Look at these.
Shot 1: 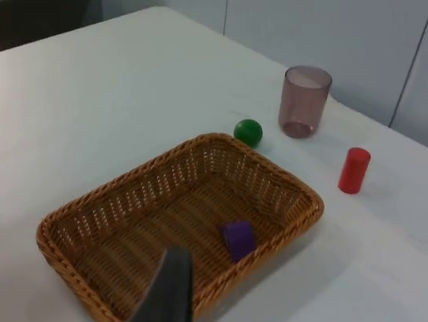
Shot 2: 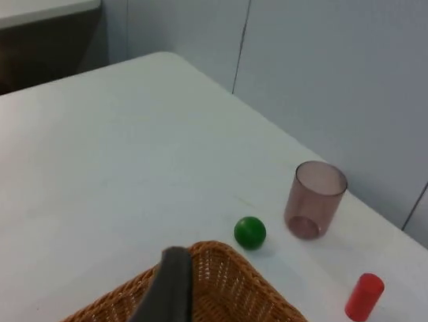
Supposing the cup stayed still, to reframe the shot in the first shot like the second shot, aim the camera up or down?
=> up
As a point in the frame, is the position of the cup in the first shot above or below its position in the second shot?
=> above
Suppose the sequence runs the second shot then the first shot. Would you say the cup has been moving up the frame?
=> yes
